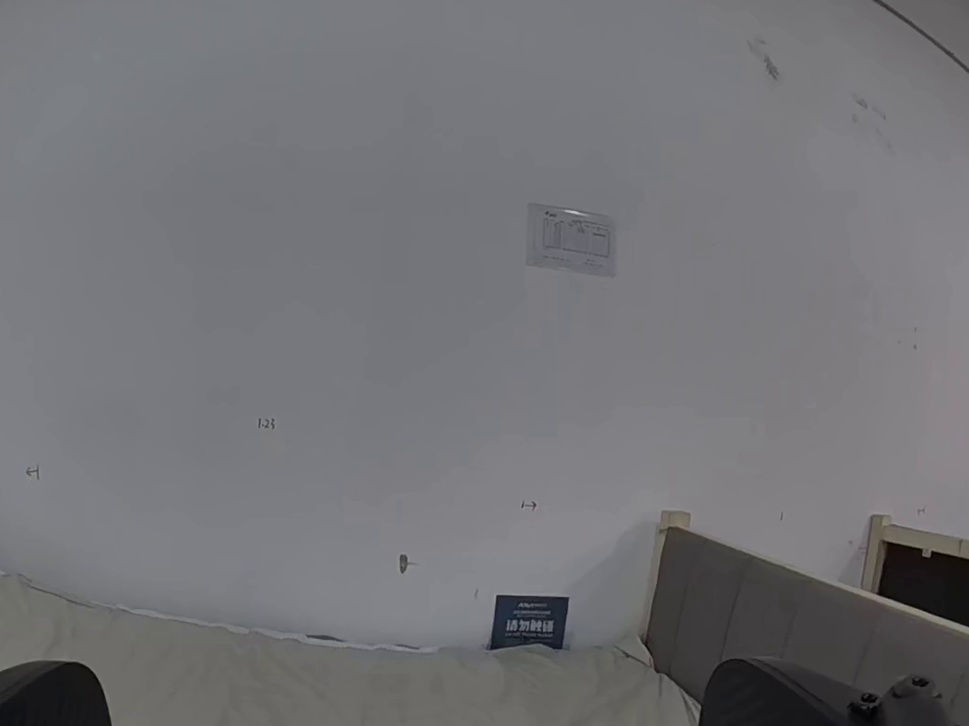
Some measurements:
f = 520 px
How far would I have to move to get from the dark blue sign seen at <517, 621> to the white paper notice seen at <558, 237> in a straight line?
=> Roughly 36.0 inches.
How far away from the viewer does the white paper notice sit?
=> Roughly 46.5 inches.
